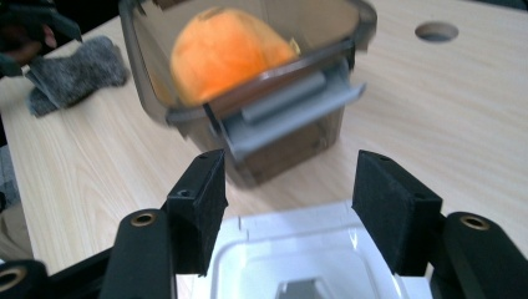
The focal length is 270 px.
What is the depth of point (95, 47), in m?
0.46
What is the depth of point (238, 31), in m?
0.24
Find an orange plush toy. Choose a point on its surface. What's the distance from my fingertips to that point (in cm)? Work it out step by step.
Where the fingertips would meet: at (285, 165), depth: about 11.2 cm
Orange plush toy: at (229, 46), depth: about 22.8 cm
Forward = object depth - fingertip depth = 22.8 - 11.2 = 11.6 cm
Right of the fingertips: about -3.8 cm
Down from the fingertips: about -9.3 cm
Total distance = sqrt(forward^2 + right^2 + down^2) = sqrt(11.6^2 + (-3.8)^2 + (-9.3)^2) = 15.3 cm
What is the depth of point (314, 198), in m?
0.25
